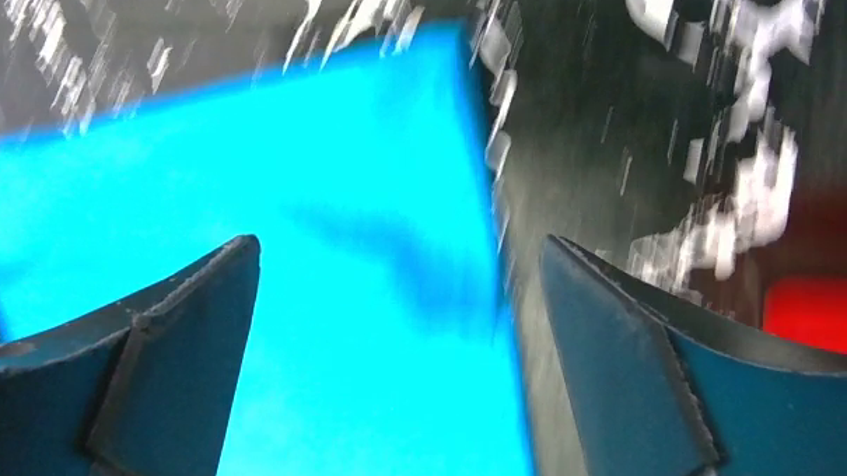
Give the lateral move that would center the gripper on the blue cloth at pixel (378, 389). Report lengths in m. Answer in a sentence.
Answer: Laterally, the blue cloth at pixel (378, 389) lies away from the gripper tips by 0.011 m to the left.
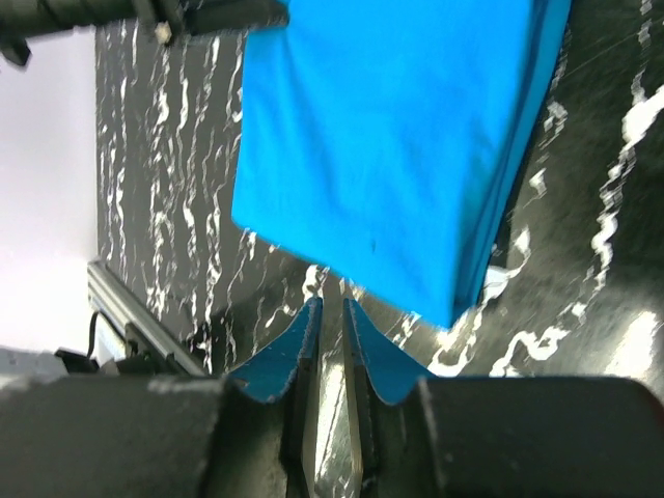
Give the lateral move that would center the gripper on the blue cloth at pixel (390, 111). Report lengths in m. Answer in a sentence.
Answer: Laterally, the blue cloth at pixel (390, 111) lies away from the gripper tips by 0.035 m to the right.
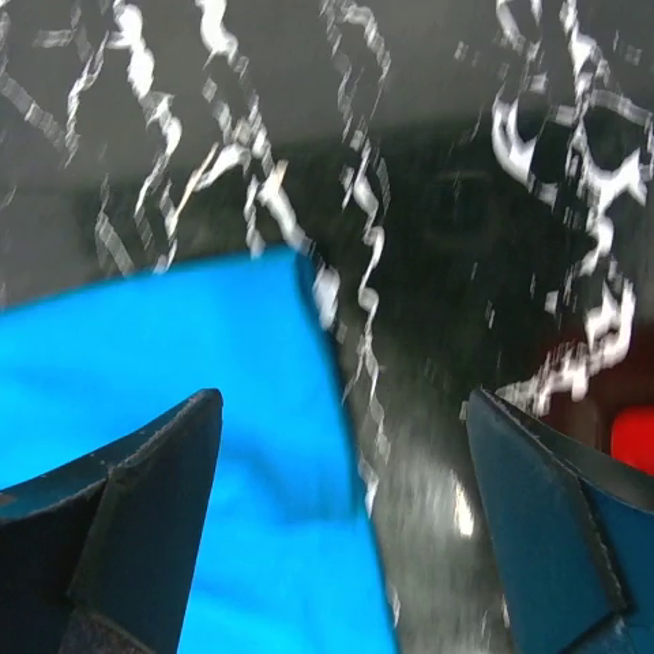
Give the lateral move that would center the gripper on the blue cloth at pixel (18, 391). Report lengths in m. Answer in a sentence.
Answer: Laterally, the blue cloth at pixel (18, 391) lies away from the gripper tips by 0.148 m to the left.
